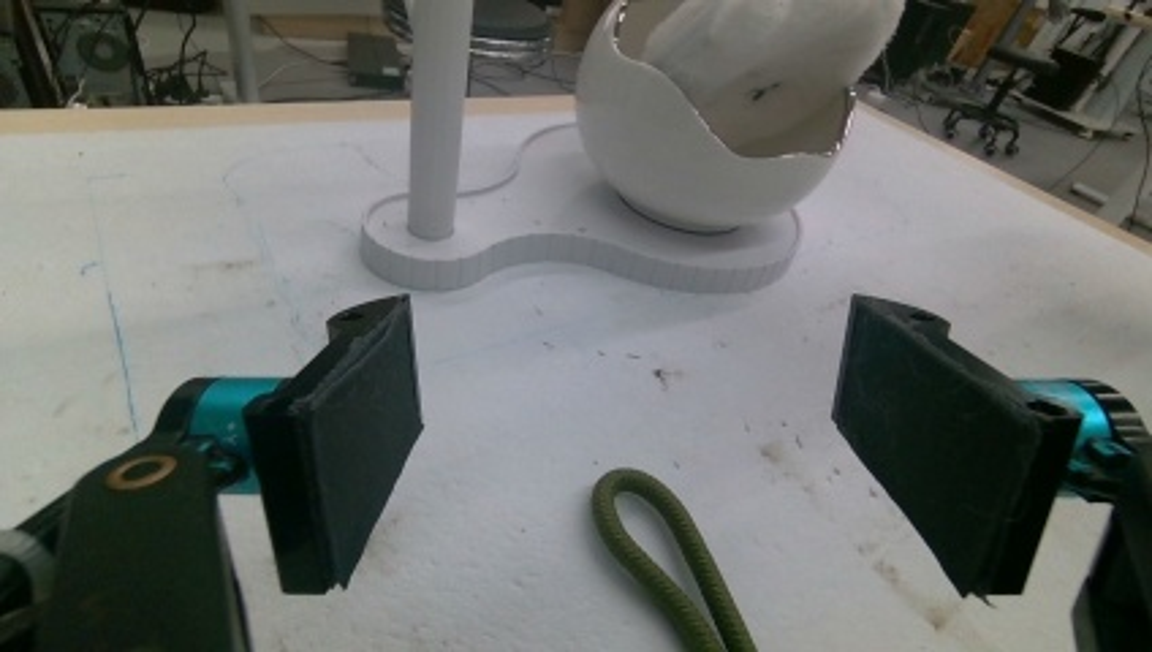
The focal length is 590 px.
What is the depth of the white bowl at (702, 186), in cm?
27.9
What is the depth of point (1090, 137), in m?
3.655
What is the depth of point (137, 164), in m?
0.274
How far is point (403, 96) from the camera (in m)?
2.025
